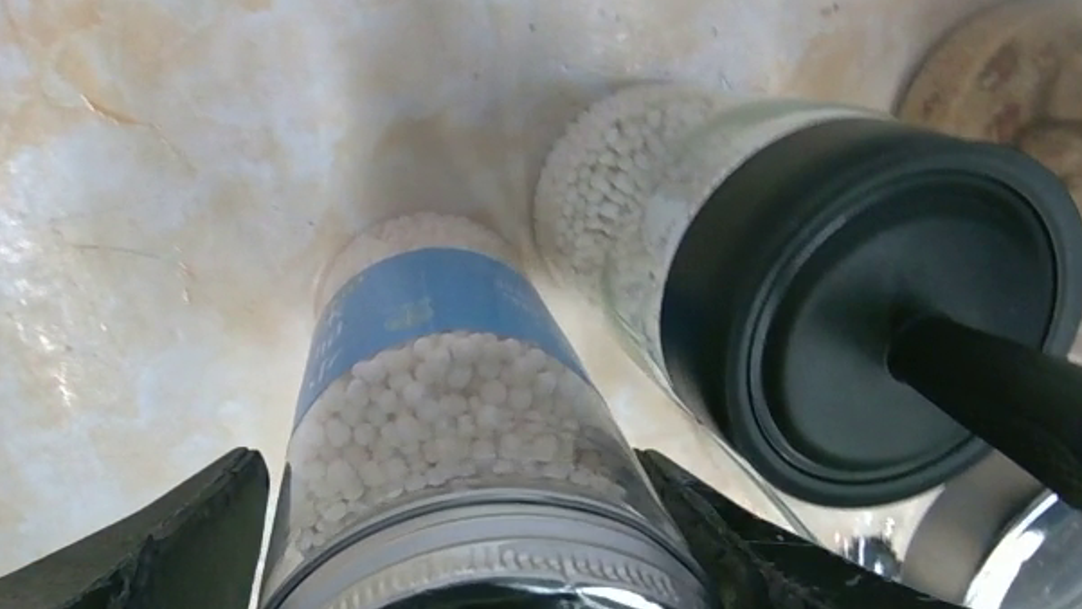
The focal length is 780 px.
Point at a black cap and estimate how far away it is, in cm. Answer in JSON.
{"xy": [881, 224], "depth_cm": 11.0}
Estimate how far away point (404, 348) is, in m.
0.13
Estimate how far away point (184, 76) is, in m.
0.19
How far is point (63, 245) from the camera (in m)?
0.20
